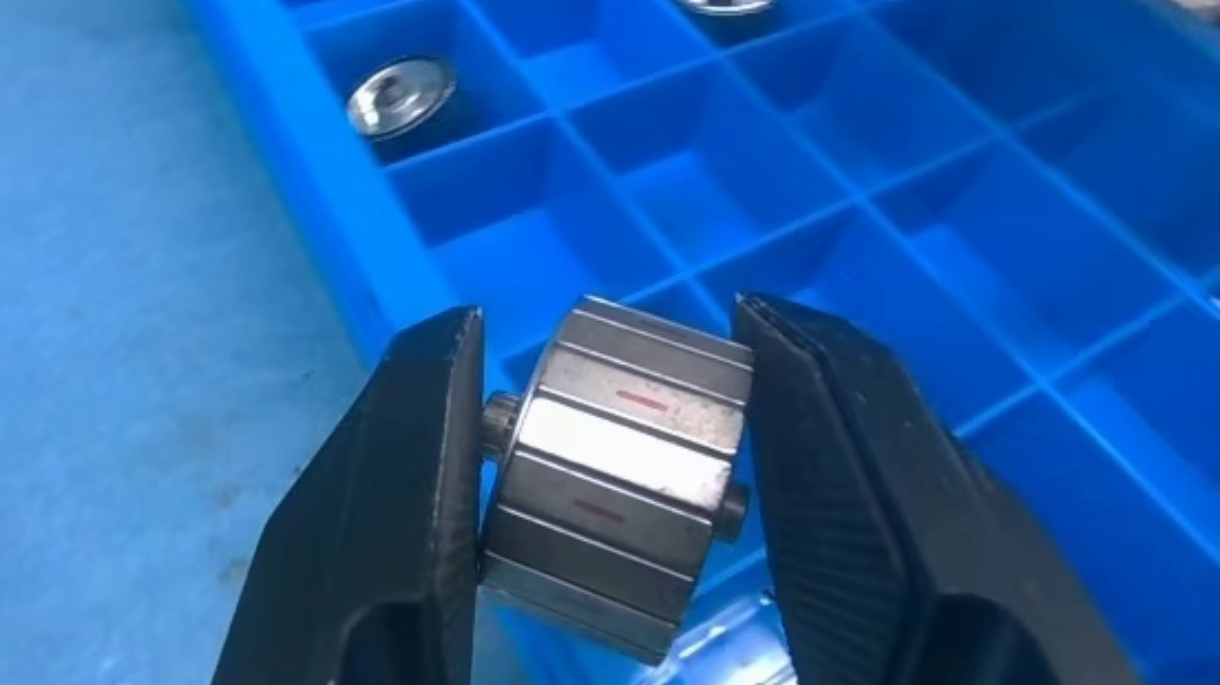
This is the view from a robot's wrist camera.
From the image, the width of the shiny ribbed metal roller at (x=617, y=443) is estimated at 2.8 cm.
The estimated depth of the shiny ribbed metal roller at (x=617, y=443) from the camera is 8.4 cm.
